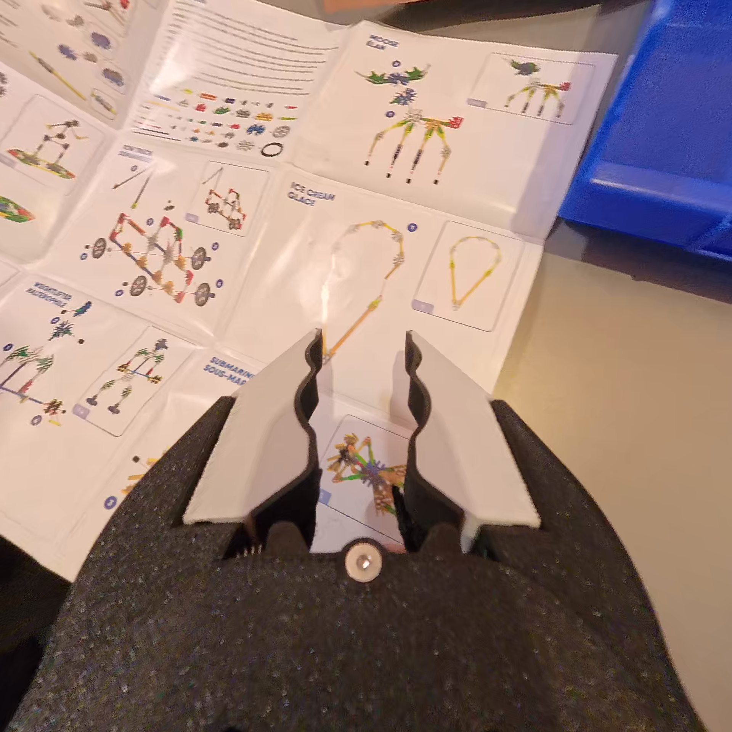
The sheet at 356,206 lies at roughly 22cm from the camera.
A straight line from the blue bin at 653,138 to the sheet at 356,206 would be 19cm long.
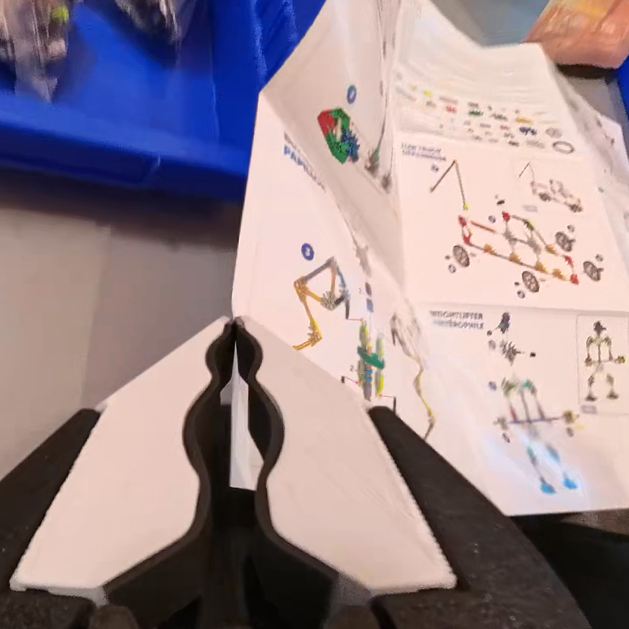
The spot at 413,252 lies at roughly 35cm from the camera.
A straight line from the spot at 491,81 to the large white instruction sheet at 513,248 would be 18cm long.
